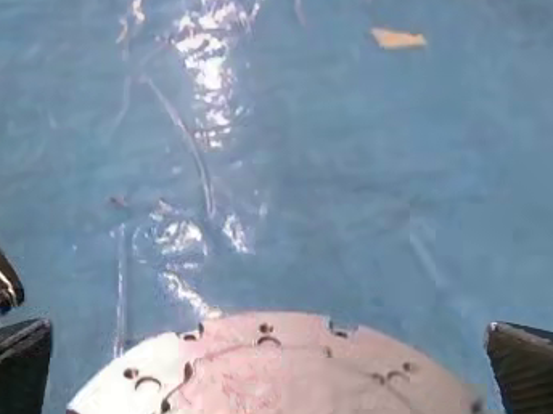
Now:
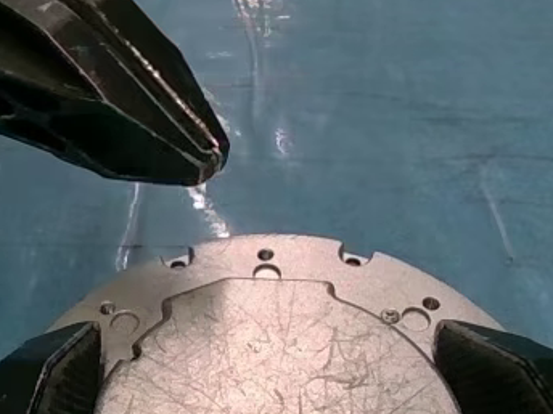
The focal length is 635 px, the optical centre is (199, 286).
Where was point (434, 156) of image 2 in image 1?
[361, 217]
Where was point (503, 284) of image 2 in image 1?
[434, 308]
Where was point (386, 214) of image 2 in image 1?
[329, 272]
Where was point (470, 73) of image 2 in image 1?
[379, 145]
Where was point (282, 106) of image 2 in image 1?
[229, 203]
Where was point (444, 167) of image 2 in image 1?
[370, 225]
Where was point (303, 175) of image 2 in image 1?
[255, 255]
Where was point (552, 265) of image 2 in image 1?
[471, 285]
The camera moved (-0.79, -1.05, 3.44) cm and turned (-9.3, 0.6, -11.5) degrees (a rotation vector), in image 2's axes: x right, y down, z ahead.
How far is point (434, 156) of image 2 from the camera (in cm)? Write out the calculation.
Match in image 1: (361, 217)
Lens distortion: small
Without the rotation = (361, 217) rotated by (9.3, -0.6, 11.5) degrees = (379, 145)
Disparity in x = 379 - 434 = -55 px
Pixels from centre = 379 - 199 = 180 px
Depth = (focal length × move right - pixels from centre × move ahead) / disparity = (635 × (-0.79) - 180 × 3.44) / (-55) = (-501.65 - 619.2) / (-55) = -1120.85 / (-55) = 20.4 cm
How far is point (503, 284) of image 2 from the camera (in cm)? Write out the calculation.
Match in image 1: (434, 308)
Lens distortion: small
Without the rotation = (434, 308) rotated by (9.3, -0.6, 11.5) degrees = (428, 251)
Disparity in x = 428 - 503 = -75 px
Pixels from centre = 428 - 199 = 229 px
Depth = (focal length × move right - pixels from centre × move ahead) / disparity = (635 × (-0.79) - 229 × 3.44) / (-75) = (-501.65 - 787.76) / (-75) = -1289.41 / (-75) = 17.2 cm
